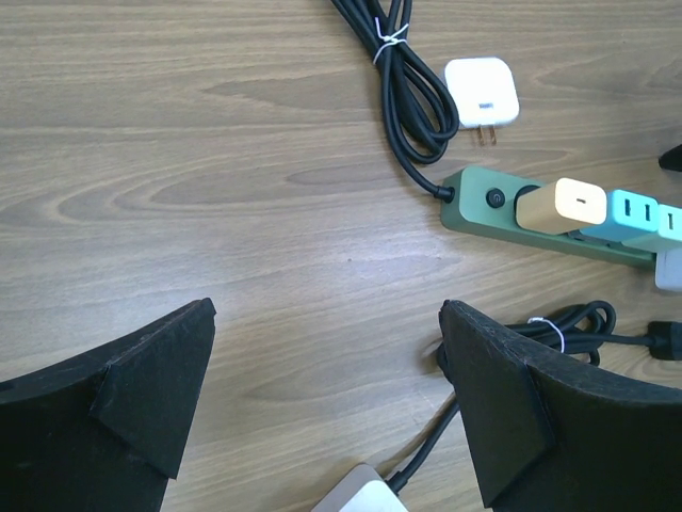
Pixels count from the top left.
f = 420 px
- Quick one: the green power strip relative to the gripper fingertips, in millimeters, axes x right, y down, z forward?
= (101, -52, 163)
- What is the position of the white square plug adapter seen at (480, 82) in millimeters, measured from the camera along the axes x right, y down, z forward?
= (113, -149, 345)
